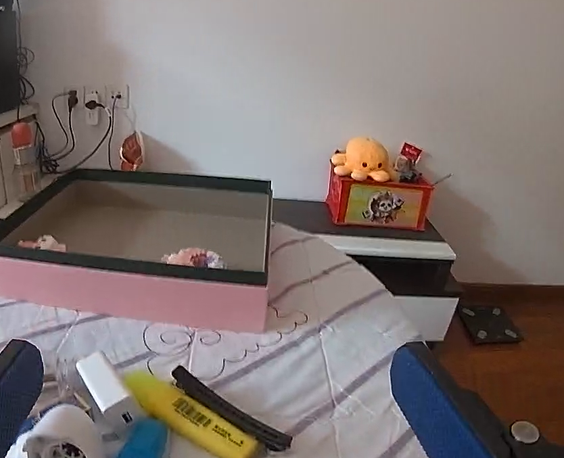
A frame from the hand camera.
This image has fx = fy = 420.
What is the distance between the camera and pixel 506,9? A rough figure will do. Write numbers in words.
One hundred twenty-eight centimetres.
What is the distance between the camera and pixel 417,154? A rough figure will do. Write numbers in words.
One hundred forty-six centimetres.
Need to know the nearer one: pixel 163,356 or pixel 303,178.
Pixel 163,356.
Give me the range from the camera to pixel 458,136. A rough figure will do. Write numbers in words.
One hundred forty-eight centimetres.
